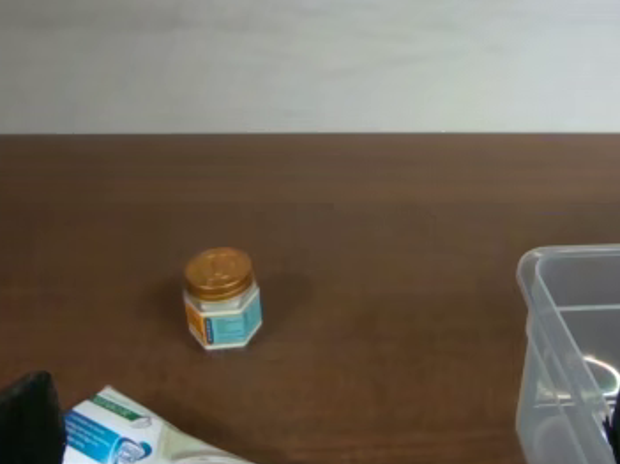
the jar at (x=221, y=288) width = 4 centimetres.
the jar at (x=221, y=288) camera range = 32 centimetres.
